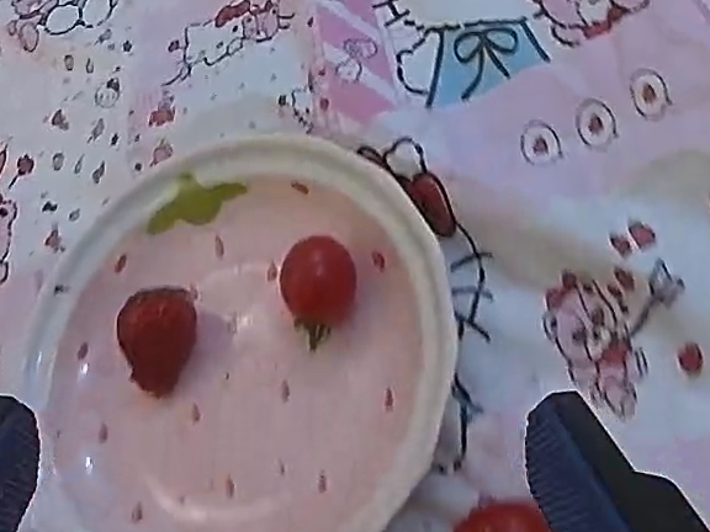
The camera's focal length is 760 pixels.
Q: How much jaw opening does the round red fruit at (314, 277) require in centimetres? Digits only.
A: 2.9
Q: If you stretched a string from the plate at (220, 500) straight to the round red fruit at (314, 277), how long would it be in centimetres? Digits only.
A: 9.6
